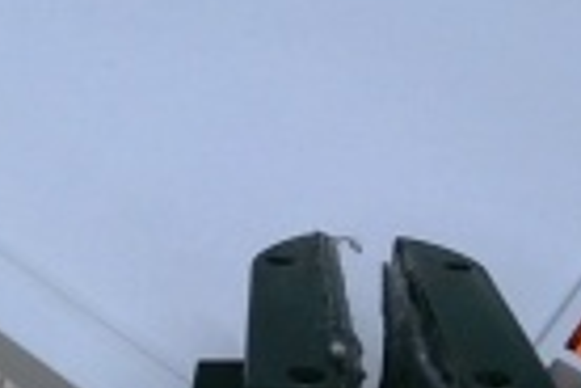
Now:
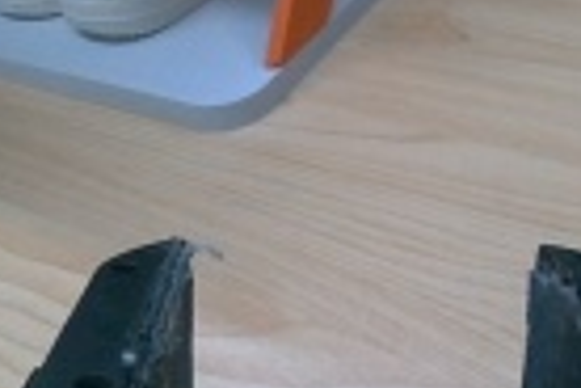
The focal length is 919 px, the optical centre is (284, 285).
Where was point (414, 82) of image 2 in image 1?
out of view
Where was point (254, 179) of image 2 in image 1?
out of view
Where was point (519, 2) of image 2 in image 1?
out of view
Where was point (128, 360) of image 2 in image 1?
on the gripper
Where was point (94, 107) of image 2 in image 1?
out of view
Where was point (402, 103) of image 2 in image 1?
out of view
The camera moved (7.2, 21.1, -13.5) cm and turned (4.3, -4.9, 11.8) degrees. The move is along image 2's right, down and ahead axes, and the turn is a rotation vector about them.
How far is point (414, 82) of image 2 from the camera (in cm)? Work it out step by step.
Match in image 1: out of view, so can't triangulate
Depth ≈ 35.1 cm
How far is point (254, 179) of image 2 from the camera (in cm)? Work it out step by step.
Match in image 1: out of view, so can't triangulate
Depth ≈ 32.6 cm
